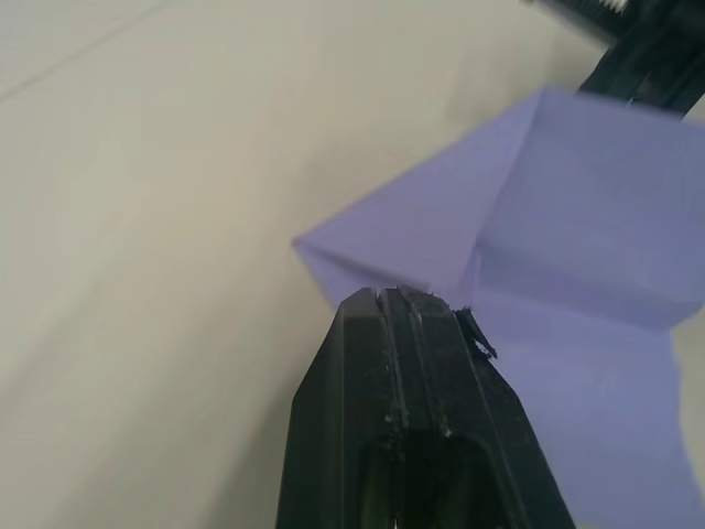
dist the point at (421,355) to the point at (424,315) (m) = 0.01
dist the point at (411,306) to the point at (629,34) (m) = 0.16
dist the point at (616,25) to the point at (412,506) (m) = 0.19
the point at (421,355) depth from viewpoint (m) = 0.06
